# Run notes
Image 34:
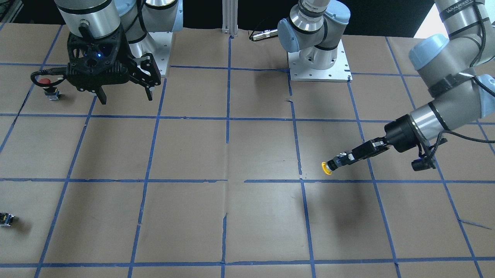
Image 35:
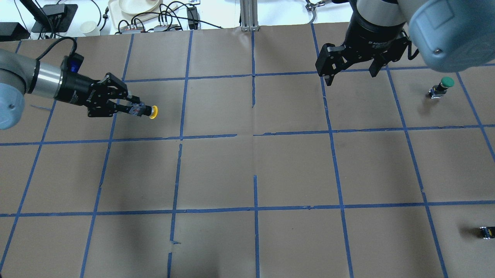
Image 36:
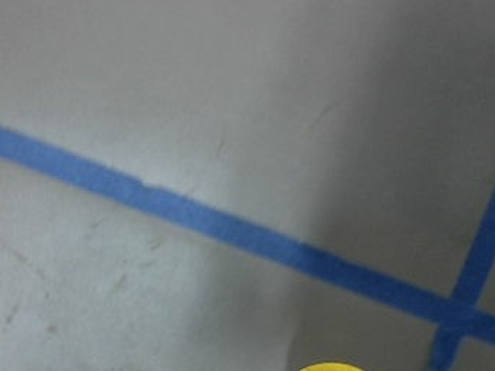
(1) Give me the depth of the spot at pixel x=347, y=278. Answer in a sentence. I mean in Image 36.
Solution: In camera coordinates, the spot at pixel x=347, y=278 has a depth of 26.6 cm.
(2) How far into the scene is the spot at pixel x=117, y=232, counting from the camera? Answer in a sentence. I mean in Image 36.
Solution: The spot at pixel x=117, y=232 lies at roughly 26.5 cm from the camera.
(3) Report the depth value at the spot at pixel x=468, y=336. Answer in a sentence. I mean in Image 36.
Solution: The distance from the camera to the spot at pixel x=468, y=336 is 24.9 cm.
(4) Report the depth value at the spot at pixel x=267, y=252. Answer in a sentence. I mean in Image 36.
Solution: The depth of the spot at pixel x=267, y=252 is 27.5 cm.
